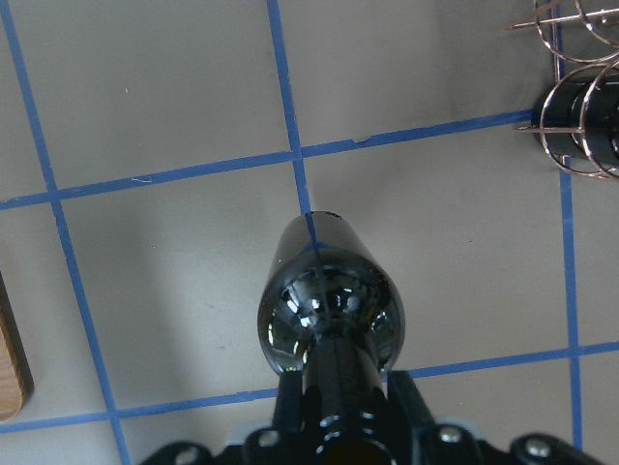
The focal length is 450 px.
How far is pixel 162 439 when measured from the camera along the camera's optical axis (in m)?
0.489

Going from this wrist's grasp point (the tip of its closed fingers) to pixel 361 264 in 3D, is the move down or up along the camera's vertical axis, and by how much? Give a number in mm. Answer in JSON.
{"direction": "up", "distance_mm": 42}

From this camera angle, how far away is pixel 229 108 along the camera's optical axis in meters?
0.418

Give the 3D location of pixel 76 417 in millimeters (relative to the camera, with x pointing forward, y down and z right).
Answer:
(487, 200, -255)

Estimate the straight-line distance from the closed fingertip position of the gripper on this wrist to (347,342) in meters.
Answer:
0.023

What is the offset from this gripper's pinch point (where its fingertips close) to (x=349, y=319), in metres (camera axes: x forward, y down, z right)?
(0.037, -0.020, 0.005)

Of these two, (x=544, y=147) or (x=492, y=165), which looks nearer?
(x=544, y=147)

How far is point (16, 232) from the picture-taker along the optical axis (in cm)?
44.9

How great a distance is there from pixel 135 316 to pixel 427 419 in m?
0.401

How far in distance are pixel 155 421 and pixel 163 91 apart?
1.125 ft

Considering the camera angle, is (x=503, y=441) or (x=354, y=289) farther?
(x=503, y=441)

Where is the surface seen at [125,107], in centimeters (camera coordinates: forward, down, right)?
(42.1, -11.8, -17.4)

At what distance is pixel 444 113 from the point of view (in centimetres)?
41.3

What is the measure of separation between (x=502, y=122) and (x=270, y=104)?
0.703 ft

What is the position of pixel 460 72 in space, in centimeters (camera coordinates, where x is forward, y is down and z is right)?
(40.6, -14.5, 13.5)

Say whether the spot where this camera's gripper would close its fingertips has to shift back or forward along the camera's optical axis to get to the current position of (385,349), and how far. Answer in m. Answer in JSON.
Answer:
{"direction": "forward", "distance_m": 0.047}

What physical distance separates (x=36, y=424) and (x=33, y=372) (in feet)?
0.207

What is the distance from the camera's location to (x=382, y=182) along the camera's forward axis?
1.401ft

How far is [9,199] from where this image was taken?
442 millimetres

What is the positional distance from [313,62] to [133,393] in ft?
1.261

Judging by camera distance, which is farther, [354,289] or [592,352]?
[592,352]

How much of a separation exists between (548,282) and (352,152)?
0.759ft

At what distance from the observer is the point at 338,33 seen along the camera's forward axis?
40.3 centimetres

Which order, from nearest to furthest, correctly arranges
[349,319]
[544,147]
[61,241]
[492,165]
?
[349,319] < [544,147] < [492,165] < [61,241]

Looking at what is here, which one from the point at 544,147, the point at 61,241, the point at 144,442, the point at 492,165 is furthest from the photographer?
the point at 144,442

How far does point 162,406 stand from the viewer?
0.481 m

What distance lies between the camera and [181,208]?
1.438ft
